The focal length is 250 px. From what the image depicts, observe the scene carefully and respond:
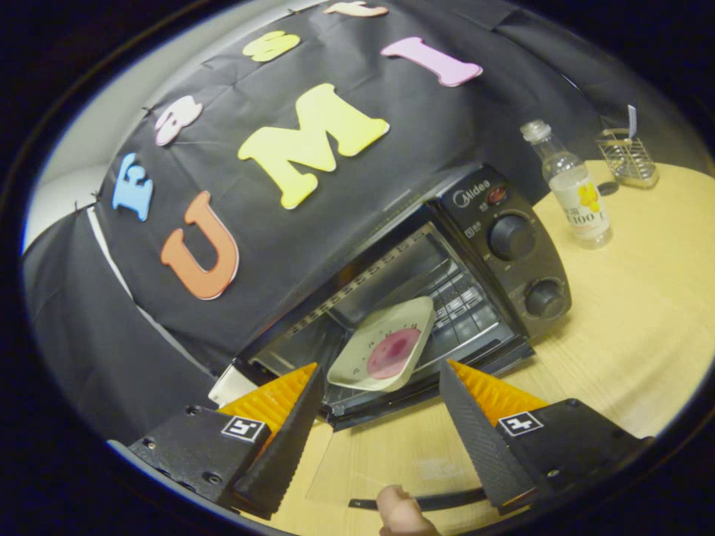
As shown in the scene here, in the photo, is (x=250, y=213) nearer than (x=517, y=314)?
No

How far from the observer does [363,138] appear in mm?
514

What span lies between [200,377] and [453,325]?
773 millimetres

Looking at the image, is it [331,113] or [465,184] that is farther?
[331,113]

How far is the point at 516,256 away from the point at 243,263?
63.8 centimetres

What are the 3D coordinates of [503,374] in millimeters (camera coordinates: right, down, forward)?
(152, 129, 194)

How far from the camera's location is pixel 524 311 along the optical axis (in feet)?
0.558

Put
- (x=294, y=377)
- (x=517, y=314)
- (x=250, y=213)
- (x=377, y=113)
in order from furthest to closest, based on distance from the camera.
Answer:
(x=250, y=213) → (x=377, y=113) → (x=517, y=314) → (x=294, y=377)

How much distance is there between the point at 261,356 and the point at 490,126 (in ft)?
2.353

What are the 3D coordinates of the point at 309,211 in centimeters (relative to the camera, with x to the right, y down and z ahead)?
(-12.2, -16.0, 58.2)

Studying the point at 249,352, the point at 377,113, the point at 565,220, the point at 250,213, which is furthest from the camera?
the point at 250,213

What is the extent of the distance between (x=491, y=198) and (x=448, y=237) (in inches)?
1.80

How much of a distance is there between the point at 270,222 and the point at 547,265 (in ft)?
1.939

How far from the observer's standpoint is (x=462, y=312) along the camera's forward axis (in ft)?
0.880

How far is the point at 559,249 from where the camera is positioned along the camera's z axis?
26.3cm

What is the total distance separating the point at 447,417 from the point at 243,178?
2.322 feet

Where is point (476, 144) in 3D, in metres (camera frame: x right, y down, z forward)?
(0.286, -0.352, 0.462)

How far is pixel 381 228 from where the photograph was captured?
17.6cm

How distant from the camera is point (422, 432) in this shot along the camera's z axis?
19.1 centimetres

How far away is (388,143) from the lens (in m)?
0.506

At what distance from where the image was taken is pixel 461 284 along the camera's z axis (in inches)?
11.90

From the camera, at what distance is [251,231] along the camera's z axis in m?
0.585

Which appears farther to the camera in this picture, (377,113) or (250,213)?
(250,213)
